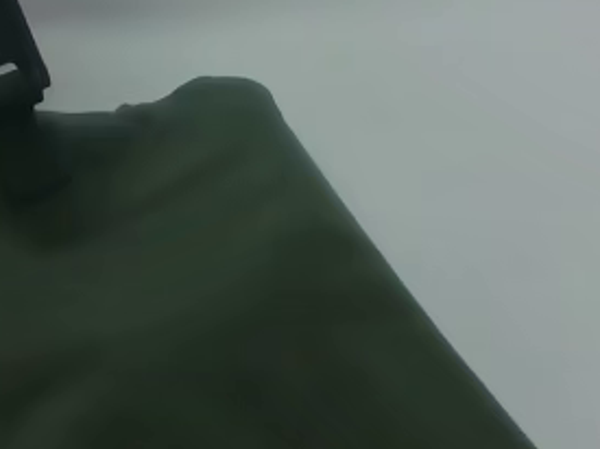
Determine whether the spot at x=101, y=301 is positioned farther from the camera than the spot at x=356, y=136. True or false? Answer: False
Determine whether the spot at x=596, y=423 is positioned farther from the camera than the spot at x=258, y=181. True or false? Answer: False
What depth does the camera see the spot at x=228, y=264 at? Answer in centimeters. Digits only. Answer: 39.4
